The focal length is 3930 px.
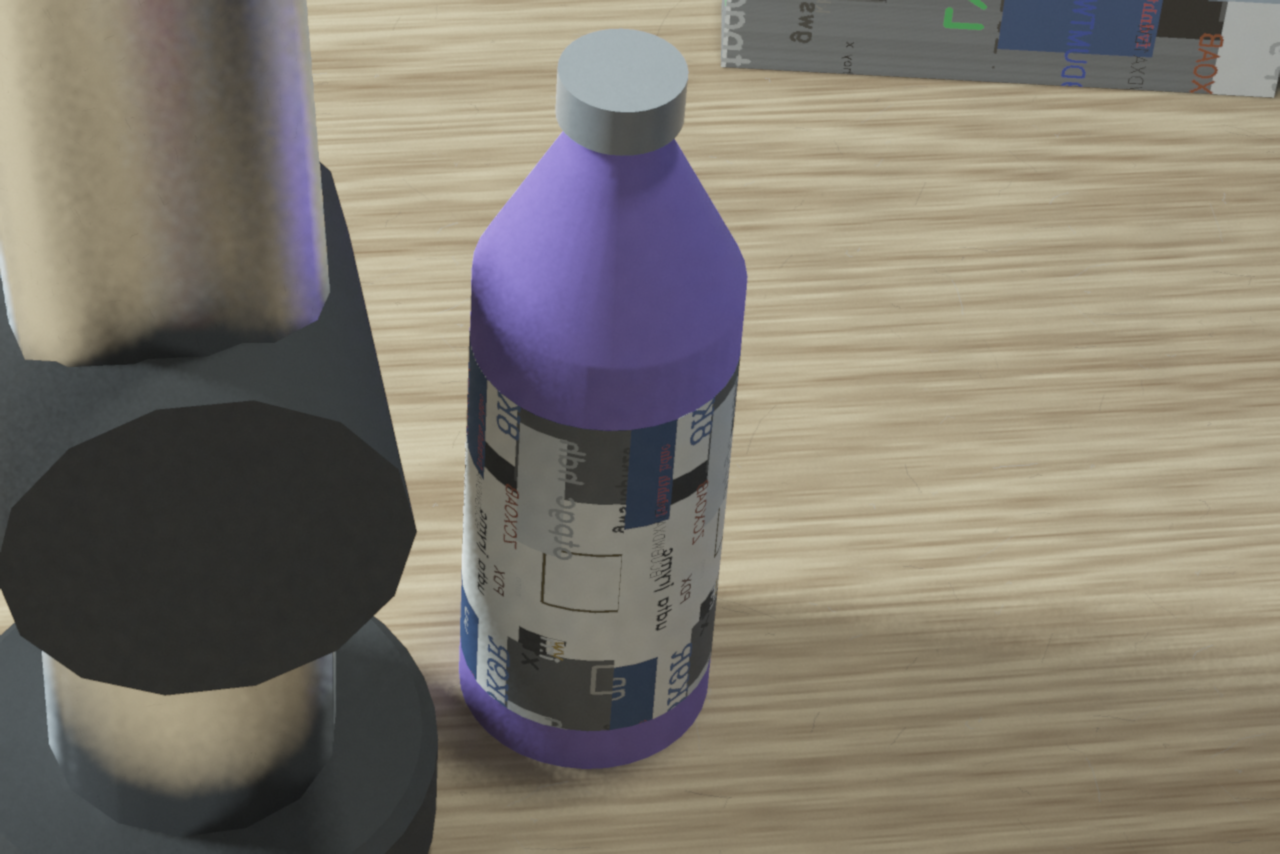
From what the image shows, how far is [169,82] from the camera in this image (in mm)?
788

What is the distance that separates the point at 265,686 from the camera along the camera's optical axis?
926mm

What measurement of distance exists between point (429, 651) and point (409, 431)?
0.274 ft

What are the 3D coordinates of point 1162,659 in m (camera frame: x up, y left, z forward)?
(-0.063, -0.141, 1.059)

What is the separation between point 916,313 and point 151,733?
0.316 meters

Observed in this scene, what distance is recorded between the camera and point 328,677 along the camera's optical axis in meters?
0.951

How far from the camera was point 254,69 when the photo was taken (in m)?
0.800

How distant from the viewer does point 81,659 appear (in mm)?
879

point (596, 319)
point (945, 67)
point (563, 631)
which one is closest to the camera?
point (596, 319)

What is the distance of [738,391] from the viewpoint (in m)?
1.125

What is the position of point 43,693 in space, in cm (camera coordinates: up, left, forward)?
(-6.7, 14.9, 98.3)

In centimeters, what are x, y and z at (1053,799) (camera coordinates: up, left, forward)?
(-9.7, -10.8, 102.2)

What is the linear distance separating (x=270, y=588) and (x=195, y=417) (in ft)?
0.189

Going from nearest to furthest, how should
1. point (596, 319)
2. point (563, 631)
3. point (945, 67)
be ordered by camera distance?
1. point (596, 319)
2. point (563, 631)
3. point (945, 67)

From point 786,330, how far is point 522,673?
18.4 centimetres

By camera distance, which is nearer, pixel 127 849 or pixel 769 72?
pixel 127 849

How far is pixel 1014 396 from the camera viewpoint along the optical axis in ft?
3.706

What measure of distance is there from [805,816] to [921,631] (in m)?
0.074

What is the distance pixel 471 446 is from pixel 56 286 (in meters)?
0.165

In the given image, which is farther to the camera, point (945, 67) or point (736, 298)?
point (945, 67)

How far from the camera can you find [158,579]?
34.11 inches

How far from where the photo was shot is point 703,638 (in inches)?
39.86
